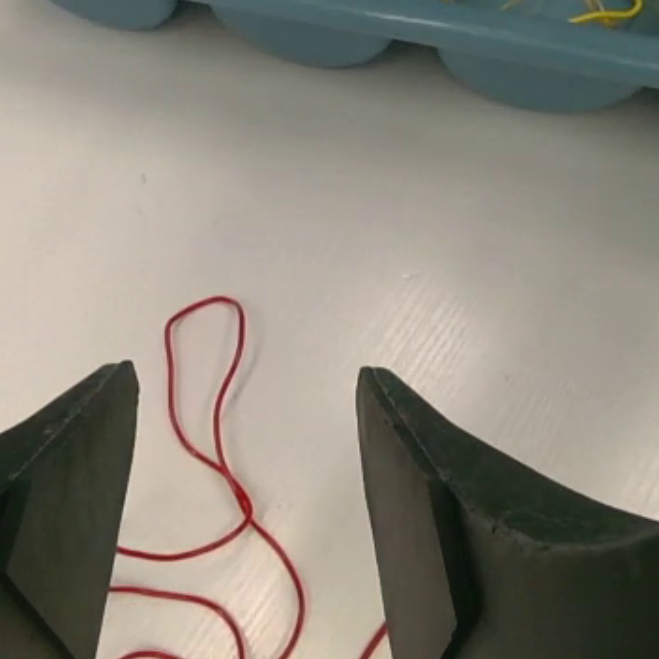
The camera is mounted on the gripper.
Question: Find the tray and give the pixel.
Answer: 287,17

